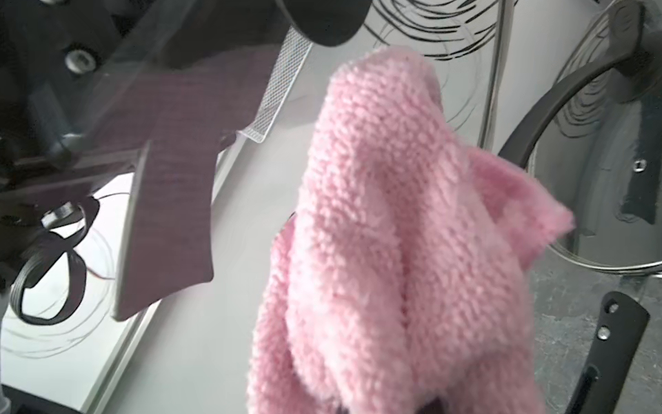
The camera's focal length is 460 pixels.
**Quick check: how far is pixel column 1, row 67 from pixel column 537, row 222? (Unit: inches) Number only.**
6.0

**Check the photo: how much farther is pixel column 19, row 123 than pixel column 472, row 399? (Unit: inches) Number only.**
2.3

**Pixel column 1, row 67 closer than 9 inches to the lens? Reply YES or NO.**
YES

